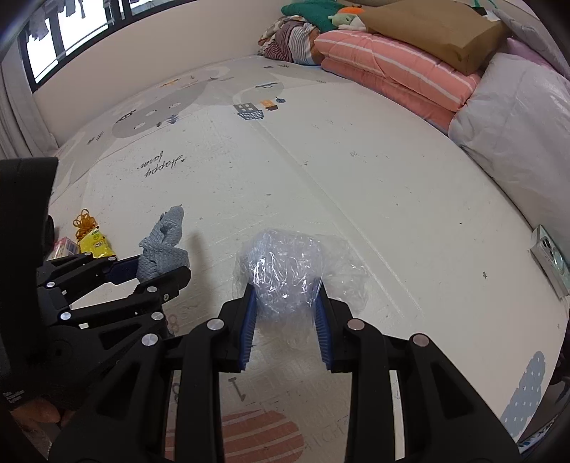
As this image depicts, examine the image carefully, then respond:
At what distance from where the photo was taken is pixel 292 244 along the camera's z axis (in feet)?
0.420

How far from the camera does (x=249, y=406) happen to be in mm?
147

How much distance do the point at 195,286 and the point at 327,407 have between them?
180 mm

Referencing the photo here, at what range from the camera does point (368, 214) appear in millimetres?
257

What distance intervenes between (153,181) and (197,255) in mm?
192

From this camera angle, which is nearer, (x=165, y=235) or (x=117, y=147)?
(x=165, y=235)

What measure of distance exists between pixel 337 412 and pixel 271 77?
0.830m

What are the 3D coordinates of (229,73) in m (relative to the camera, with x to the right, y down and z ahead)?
(-0.227, -0.644, 0.724)

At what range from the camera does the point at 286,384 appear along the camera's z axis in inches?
6.24

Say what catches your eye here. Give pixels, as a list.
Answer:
- phone (550, 256)

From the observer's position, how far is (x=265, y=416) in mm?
141

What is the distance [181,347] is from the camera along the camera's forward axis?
0.066 metres

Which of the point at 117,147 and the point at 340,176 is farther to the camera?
the point at 117,147

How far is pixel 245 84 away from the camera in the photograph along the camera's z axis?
22.68 inches

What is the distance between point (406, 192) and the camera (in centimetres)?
27.7

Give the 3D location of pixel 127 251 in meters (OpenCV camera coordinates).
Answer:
(-0.217, 0.031, 0.248)

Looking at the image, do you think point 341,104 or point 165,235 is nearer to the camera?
point 165,235

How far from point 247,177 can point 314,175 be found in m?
0.095
